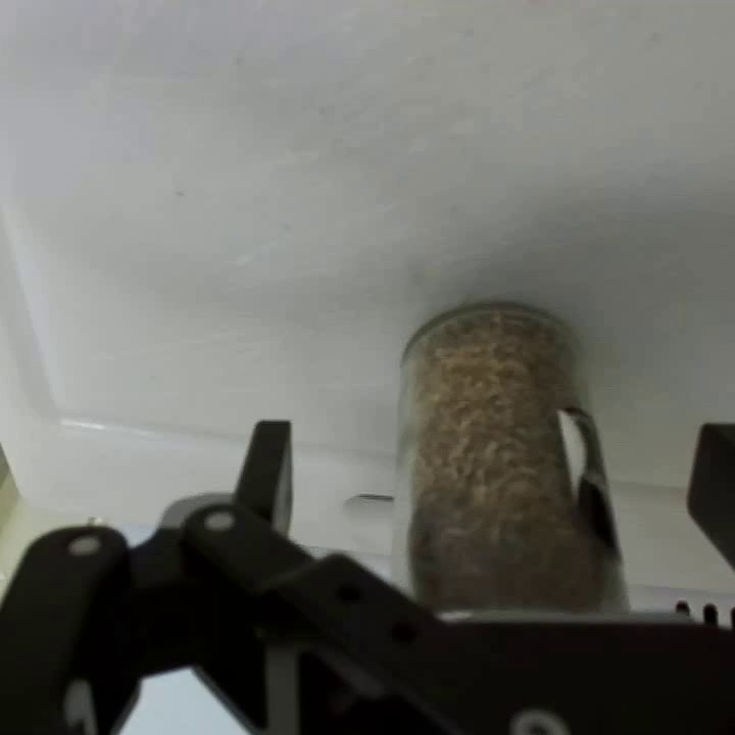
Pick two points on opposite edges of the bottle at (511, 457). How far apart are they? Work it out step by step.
True size ≈ 3.9 cm
Edge pixels: (399, 457), (601, 457)
Size in the image = 601 − 399 = 202 px
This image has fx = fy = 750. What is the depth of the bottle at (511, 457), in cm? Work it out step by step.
Distance = focal length × true size / size in the image = 750 × 3.9 / 202 = 14.5 cm
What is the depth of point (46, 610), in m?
0.094
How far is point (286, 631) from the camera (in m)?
0.092
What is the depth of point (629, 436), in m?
0.200
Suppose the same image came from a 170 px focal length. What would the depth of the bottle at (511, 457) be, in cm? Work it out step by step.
Distance = focal length × true size / size in the image = 170 × 3.9 / 202 = 3.3 cm
